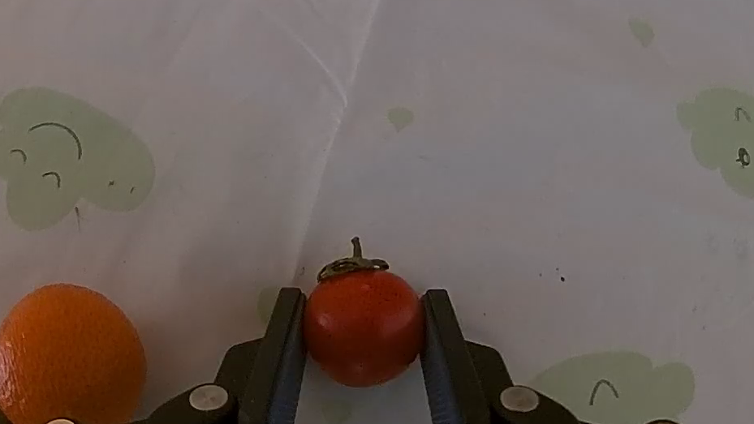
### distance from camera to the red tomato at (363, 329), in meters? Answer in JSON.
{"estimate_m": 0.106}

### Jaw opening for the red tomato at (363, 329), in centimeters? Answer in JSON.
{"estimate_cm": 3.0}

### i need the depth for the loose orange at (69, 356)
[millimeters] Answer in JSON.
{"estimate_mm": 87}

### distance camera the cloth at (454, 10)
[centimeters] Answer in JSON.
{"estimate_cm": 16.0}

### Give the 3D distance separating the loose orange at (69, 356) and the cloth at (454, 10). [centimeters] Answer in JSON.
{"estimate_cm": 15.0}

